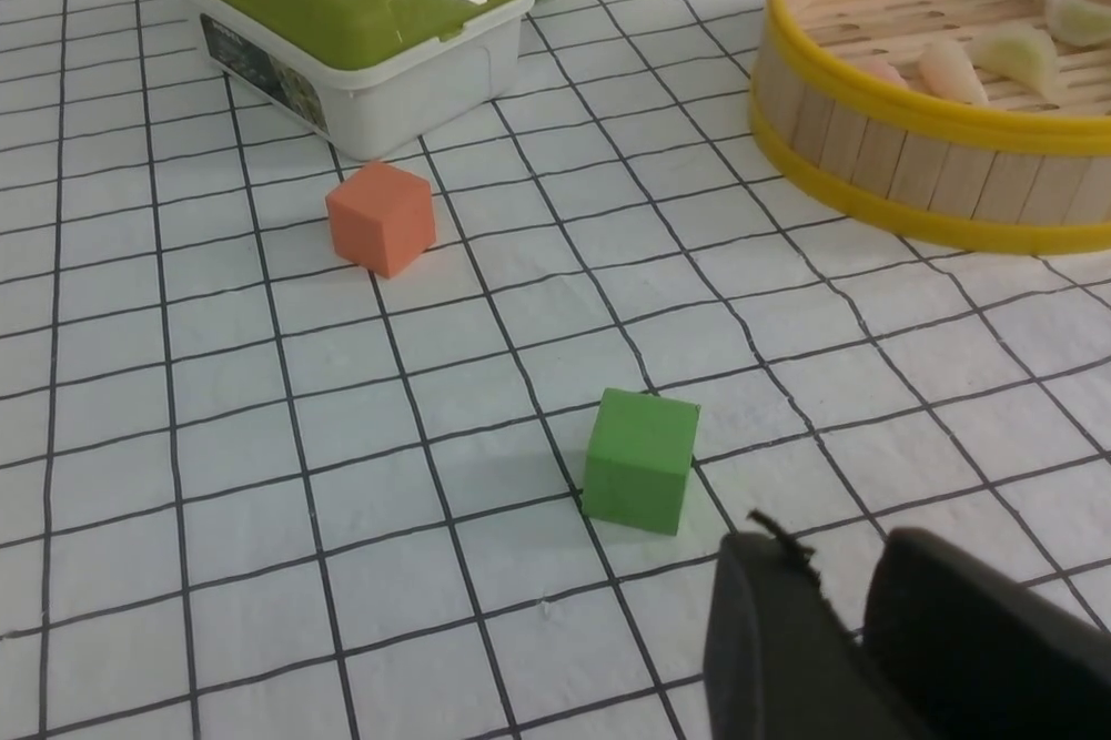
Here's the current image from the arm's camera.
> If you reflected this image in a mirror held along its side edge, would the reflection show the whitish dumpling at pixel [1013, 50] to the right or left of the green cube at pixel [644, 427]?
left
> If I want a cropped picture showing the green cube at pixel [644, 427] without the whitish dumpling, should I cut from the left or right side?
right
